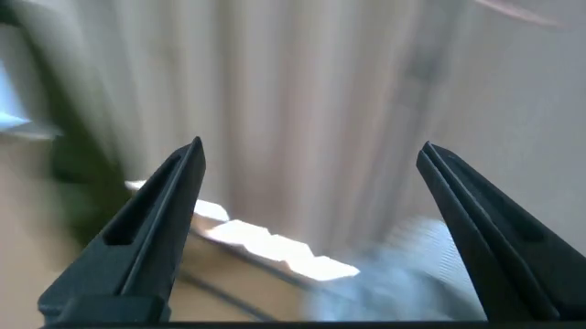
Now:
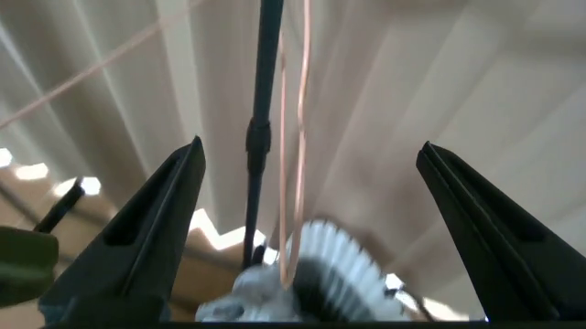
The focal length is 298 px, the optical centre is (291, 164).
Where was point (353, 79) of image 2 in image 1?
[476, 55]
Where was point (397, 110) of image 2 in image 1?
[522, 87]
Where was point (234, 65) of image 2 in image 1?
[362, 51]
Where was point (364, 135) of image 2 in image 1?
[483, 121]
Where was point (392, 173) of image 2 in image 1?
[513, 172]
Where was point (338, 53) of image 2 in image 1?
[463, 28]
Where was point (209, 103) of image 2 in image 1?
[329, 95]
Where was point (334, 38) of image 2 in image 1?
[461, 13]
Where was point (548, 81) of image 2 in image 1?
out of view
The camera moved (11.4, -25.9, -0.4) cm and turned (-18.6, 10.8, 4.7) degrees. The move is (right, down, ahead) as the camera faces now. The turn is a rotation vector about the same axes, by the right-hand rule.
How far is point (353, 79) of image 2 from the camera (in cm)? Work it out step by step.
In image 1: (476, 55)
Lens distortion: small
Without the rotation = (476, 55) rotated by (18.6, -10.8, -4.7) degrees = (418, -71)
Disparity in y = -71 - 79 = -150 px
Pixels from centre = -71 - 164 = -235 px
Depth = (focal length * move down - pixels from centre * move ahead) / disparity = (298 * (-25.9) - (-235) * (-0.4)) / (-150) = (-7718.2 - 94) / (-150) = -7812.2 / (-150) = 52.1 cm
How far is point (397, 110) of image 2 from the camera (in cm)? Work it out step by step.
In image 1: (522, 87)
Lens distortion: small
Without the rotation = (522, 87) rotated by (18.6, -10.8, -4.7) degrees = (458, -30)
Disparity in y = -30 - 110 = -140 px
Pixels from centre = -30 - 164 = -194 px
Depth = (focal length * move down - pixels from centre * move ahead) / disparity = (298 * (-25.9) - (-194) * (-0.4)) / (-140) = (-7718.2 - 77.6) / (-140) = -7795.8 / (-140) = 55.7 cm
